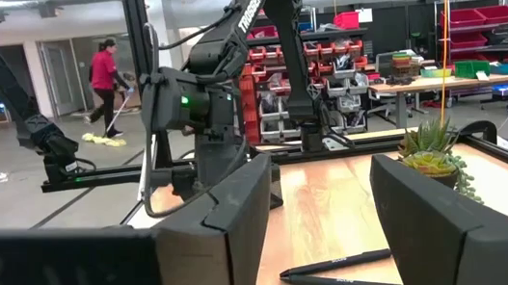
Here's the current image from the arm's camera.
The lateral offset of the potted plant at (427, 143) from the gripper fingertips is 21 cm right.
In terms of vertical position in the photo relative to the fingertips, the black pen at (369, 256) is further down.
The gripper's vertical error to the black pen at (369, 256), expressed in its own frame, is 24 cm down.
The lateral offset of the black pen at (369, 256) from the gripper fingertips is 8 cm right.
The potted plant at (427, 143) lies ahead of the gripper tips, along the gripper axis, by 36 cm.
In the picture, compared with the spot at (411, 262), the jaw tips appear higher.
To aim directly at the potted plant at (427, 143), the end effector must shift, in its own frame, down.
